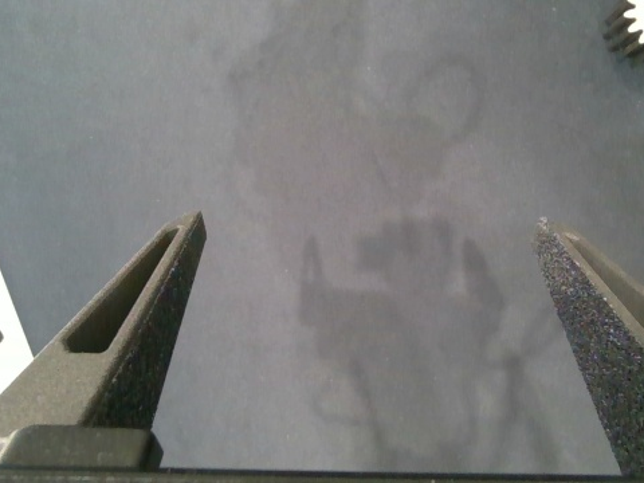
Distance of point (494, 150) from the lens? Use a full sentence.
Point (494, 150) is at a depth of 10.6 inches.
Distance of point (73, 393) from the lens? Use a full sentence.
Point (73, 393) is at a depth of 2.7 inches.
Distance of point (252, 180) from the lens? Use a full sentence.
Point (252, 180) is at a depth of 11.7 inches.
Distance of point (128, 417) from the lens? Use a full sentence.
Point (128, 417) is at a depth of 3.1 inches.
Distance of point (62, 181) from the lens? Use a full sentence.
Point (62, 181) is at a depth of 12.5 inches.
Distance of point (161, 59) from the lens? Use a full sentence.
Point (161, 59) is at a depth of 11.9 inches.
